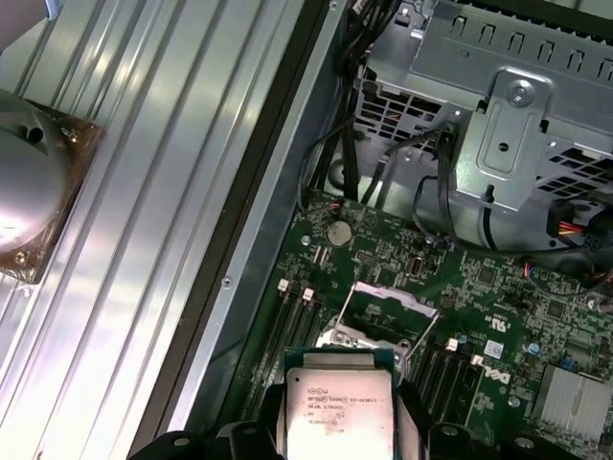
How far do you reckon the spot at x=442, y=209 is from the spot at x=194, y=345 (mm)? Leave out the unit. 178
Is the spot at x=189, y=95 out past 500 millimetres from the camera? No.
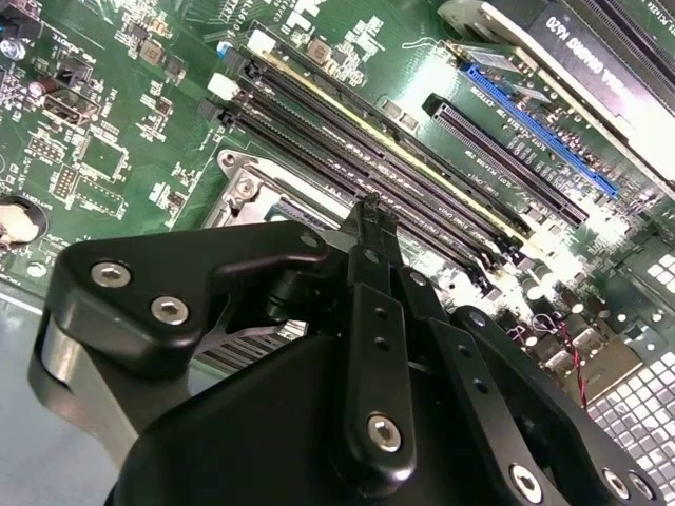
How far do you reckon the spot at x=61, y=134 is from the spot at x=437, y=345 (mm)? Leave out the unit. 173
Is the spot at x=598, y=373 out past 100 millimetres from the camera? Yes.
